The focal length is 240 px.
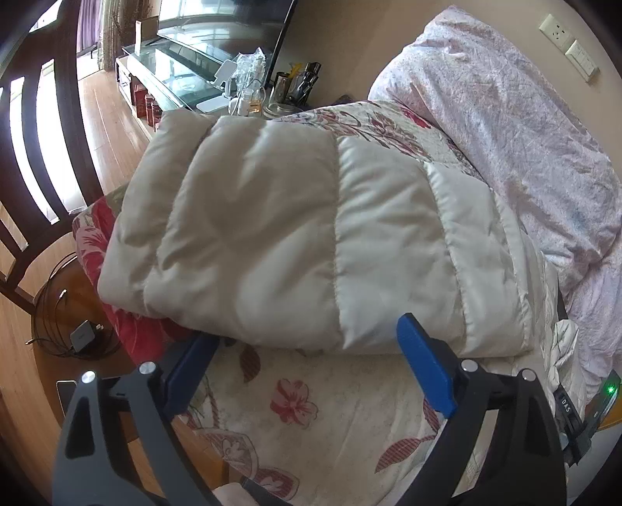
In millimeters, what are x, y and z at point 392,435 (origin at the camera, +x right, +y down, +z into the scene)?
(54, 119, 115)

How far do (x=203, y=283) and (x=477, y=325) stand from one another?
173mm

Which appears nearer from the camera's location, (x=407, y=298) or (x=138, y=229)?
(x=138, y=229)

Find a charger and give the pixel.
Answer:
(82, 335)

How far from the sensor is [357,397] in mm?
122

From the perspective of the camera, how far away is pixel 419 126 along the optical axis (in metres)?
0.343

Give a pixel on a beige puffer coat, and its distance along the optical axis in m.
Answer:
(296,241), 0.128 m

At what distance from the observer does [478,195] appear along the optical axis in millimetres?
194

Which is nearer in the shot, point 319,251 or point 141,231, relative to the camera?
point 141,231

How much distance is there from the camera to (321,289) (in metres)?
0.121

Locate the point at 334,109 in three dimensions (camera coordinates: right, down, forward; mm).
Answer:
(31, -181, 259)

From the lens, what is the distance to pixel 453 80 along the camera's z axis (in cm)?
29.5

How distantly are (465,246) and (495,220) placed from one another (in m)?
0.071

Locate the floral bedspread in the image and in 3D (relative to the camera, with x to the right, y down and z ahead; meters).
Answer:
(319, 393), at (0.005, 0.078, 0.117)

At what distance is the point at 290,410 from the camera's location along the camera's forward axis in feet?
0.353

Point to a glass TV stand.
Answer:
(175,74)

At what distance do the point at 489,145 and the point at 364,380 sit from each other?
440 mm

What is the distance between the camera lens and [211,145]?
121 mm

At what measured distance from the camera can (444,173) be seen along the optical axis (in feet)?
0.663

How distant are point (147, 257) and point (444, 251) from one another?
0.185 meters

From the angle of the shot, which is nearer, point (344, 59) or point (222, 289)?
point (222, 289)

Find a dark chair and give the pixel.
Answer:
[32, 129]
